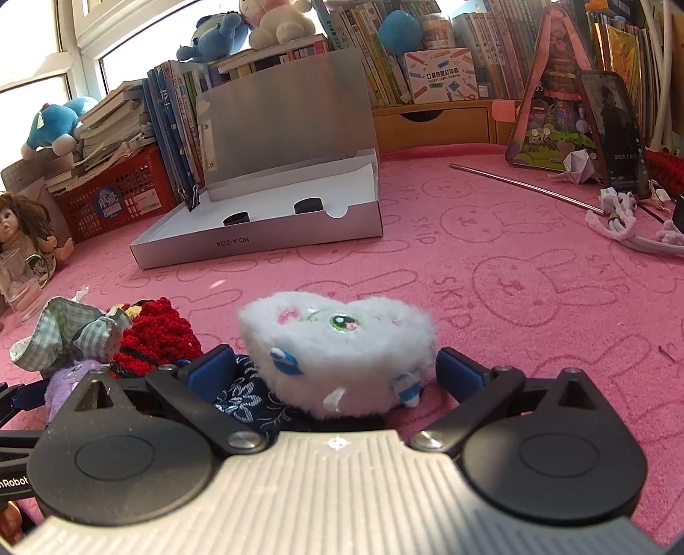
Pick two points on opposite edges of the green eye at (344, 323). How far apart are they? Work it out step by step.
Physical span ≈ 1.1 cm
Edge pixels: (330, 323), (358, 323)
Apparent span = 358 - 330 = 28 px
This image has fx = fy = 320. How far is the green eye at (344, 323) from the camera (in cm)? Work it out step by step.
Depth = focal length * physical span / apparent span = 320 * 1.1 / 28 = 12.6 cm
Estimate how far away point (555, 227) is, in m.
0.246
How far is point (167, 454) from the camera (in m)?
0.047
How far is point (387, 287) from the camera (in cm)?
22.6
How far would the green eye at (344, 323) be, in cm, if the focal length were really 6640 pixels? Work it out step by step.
Depth = focal length * physical span / apparent span = 6640 * 1.1 / 28 = 260.9 cm
